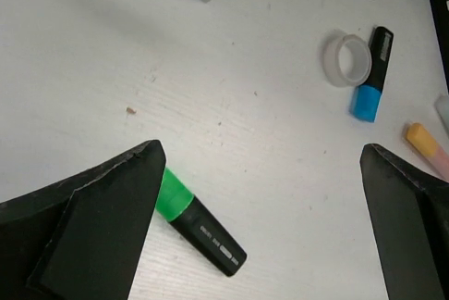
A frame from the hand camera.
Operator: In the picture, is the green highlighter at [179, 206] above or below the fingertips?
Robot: In the picture, the green highlighter at [179, 206] is below the fingertips.
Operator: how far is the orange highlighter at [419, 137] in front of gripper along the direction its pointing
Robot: Still 15.4 cm.
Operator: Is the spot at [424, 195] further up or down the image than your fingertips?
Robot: The spot at [424, 195] is further down in the image.
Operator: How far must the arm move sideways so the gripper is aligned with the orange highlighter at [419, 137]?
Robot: 16.9 cm right to line up with the orange highlighter at [419, 137].
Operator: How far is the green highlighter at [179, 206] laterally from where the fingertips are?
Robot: Probably 6.4 cm left.
